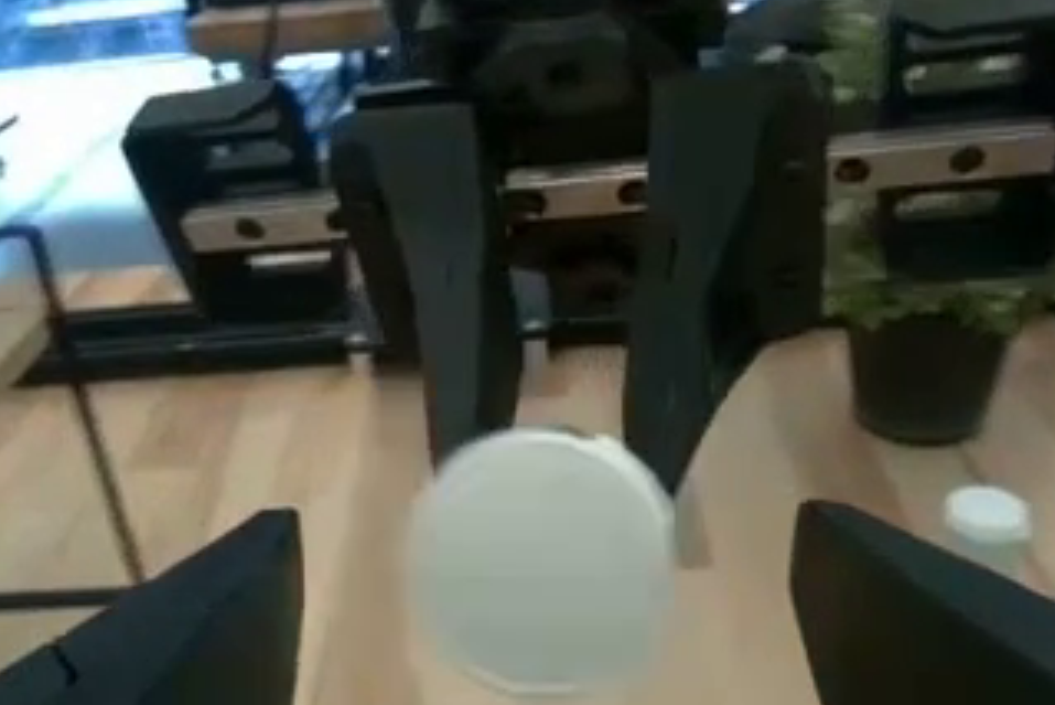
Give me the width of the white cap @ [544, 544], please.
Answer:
Approx. 2.6 centimetres.
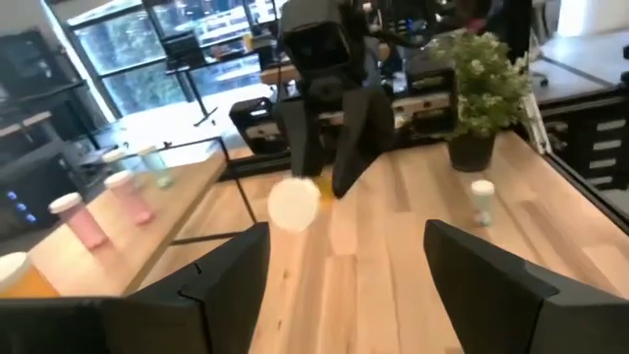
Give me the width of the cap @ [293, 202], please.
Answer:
Approx. 2.6 centimetres.
